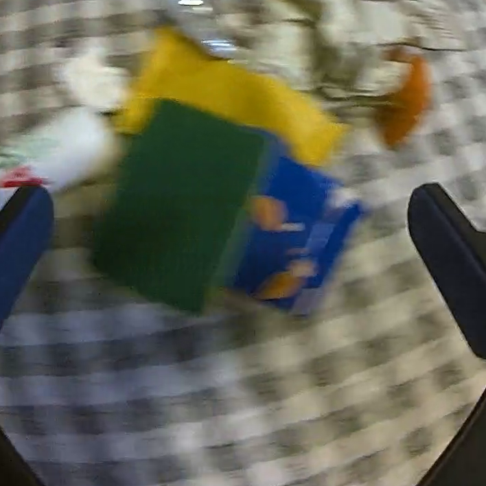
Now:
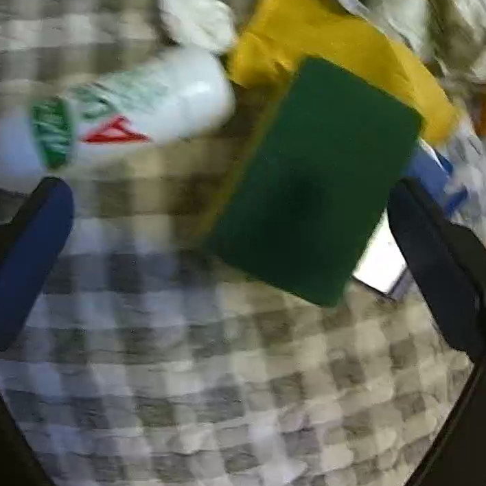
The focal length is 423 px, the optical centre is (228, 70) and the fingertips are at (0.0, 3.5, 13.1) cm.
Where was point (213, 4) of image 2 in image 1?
[102, 70]
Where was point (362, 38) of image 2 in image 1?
[225, 78]
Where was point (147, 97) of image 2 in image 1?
[43, 149]
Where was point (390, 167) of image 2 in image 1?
[238, 191]
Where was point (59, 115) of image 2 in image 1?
out of view
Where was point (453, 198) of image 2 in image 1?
[346, 213]
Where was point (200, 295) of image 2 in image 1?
[109, 314]
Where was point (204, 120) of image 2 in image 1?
[97, 165]
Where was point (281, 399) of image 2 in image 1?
[201, 412]
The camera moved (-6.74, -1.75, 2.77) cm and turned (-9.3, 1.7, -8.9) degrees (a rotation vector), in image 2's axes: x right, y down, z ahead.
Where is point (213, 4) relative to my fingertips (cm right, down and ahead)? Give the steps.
In image 1: (102, 70)
Lens distortion: small
With the camera's turn undone = (102, 70) rotated by (9.3, -1.7, 8.9) degrees = (93, -21)
Shift in x = 93 - 213 = -120 px
Pixels from centre = 93 - 228 = -135 px
Depth = (focal length * move right - pixels from centre * move ahead) / shift = (423 * (-6.74) - (-135) * 2.77) / (-120) = (-2851.02 - (-373.95)) / (-120) = -2477.07 / (-120) = 20.6 cm
Right of the camera = (x - centre x) * depth / focal length = (213 - 228) * 20.6 / 423 = -0.7 cm
Down from the camera = (y - centre y) * depth / focal length = (4 - 70) * 20.6 / 423 = -3.2 cm
From the fingertips = (right, down, depth) - fingertips = (-0.7, -3.2, 20.6) - (0.0, 3.5, 13.1) = (-0.7, -6.7, 7.5) cm
Would closing now pinch that exact spot? no
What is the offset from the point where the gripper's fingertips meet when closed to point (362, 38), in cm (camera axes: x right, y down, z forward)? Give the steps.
In image 1: (225, 78)
Lens distortion: small
With the camera's turn undone = (225, 78) rotated by (9.3, -1.7, 8.9) degrees = (217, 8)
Shift in x = 217 - 362 = -145 px
Pixels from centre = 217 - 228 = -11 px
Depth = (focal length * move right - pixels from centre * move ahead) / shift = (423 * (-6.74) - (-11) * 2.77) / (-145) = (-2851.02 - (-30.47)) / (-145) = -2820.55 / (-145) = 19.5 cm
Right of the camera ~ 6.4 cm
Down from the camera ~ -1.5 cm
From the fingertips = (right, down, depth) - fingertips = (6.4, -1.5, 19.5) - (0.0, 3.5, 13.1) = (6.4, -5.0, 6.4) cm
Would closing now pinch that exact spot? no
